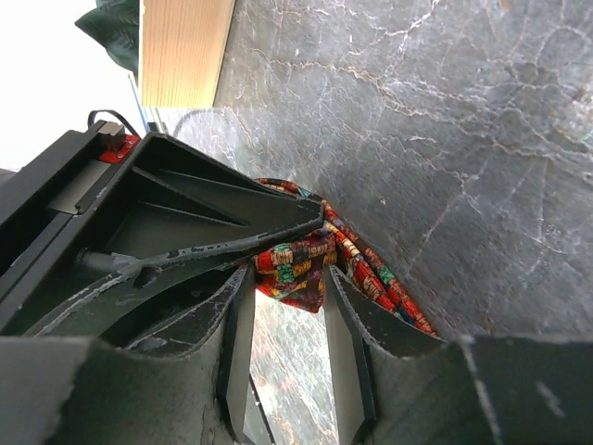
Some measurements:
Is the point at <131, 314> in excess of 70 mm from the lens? yes
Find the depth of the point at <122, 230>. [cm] 13.2 cm
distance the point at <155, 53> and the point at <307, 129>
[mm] 126 mm
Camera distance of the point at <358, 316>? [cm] 9.1 cm
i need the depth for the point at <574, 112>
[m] 0.079 m
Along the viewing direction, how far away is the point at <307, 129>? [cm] 17.2 cm
